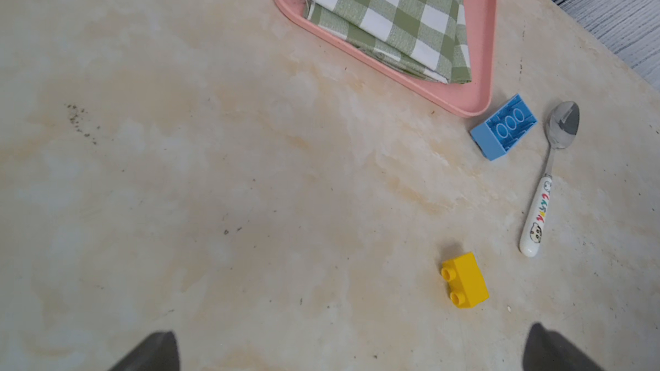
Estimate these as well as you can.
the small yellow lego brick seen at x=461, y=271 observed depth (cm) = 26.4
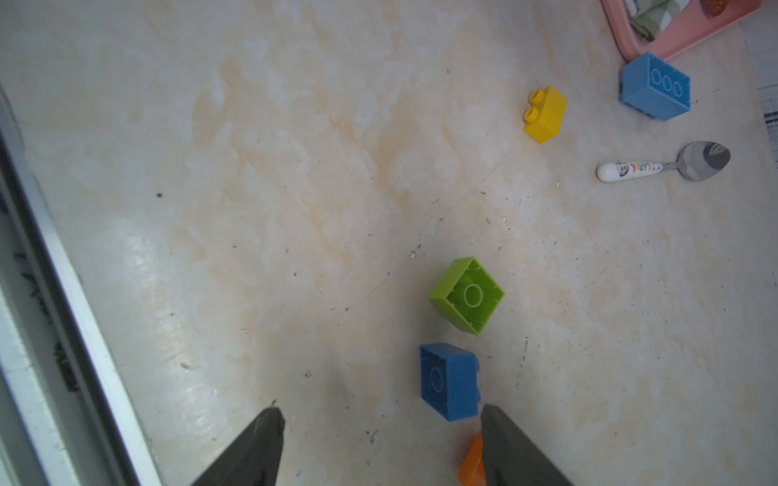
the blue brick seen at x=449, y=365 observed depth (cm) = 14.2
